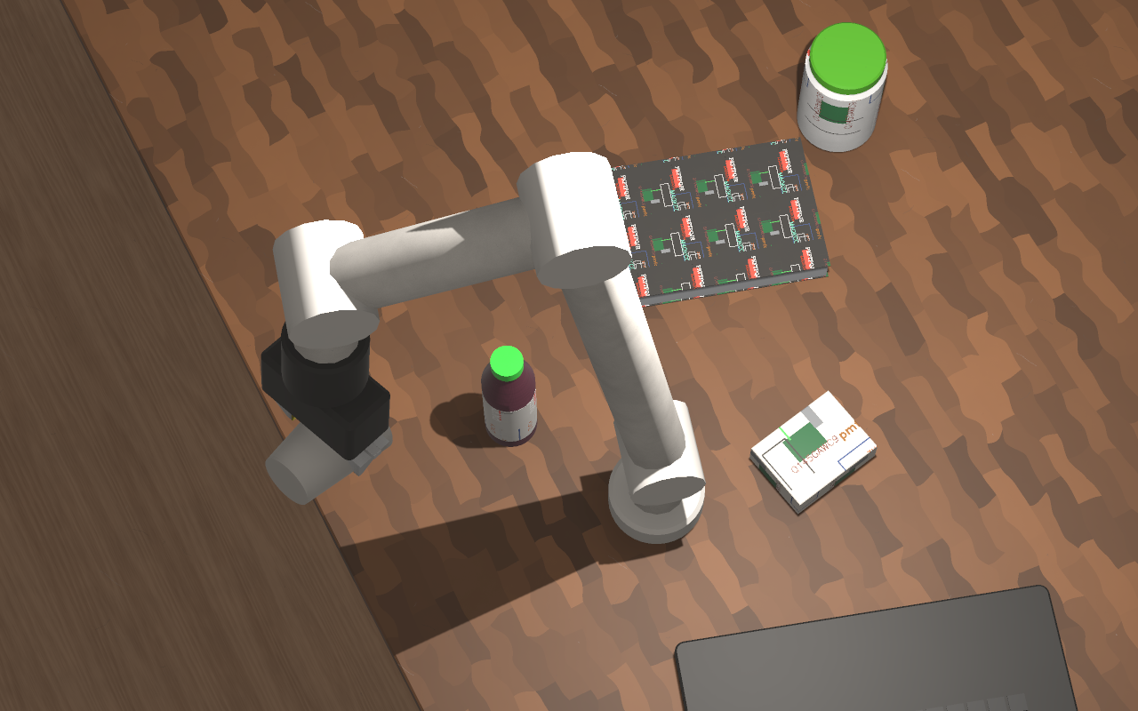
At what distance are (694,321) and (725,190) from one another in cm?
13.5

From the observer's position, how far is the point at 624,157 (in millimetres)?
2633

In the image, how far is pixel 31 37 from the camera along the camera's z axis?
3.750m

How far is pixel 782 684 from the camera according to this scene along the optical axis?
241.6 cm

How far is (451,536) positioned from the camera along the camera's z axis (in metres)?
2.484

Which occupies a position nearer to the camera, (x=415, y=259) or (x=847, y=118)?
(x=415, y=259)

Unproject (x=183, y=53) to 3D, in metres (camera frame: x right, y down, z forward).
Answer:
(-0.392, -0.307, 2.680)

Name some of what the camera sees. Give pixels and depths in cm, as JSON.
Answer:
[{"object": "jar", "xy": [842, 87], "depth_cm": 251.1}, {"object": "box", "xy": [813, 451], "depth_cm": 248.4}]

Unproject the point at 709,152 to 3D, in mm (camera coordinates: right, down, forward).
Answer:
(139, -201, 2605)

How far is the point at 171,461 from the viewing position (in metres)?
3.507

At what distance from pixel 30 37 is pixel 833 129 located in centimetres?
157.0

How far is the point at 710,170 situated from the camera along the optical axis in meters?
2.598

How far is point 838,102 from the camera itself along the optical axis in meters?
2.531

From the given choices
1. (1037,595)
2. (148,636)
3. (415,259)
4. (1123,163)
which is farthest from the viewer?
(148,636)

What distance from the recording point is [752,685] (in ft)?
7.925

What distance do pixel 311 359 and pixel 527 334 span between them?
556 millimetres

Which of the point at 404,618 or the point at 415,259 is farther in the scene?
the point at 404,618

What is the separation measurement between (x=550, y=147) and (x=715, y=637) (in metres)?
0.535
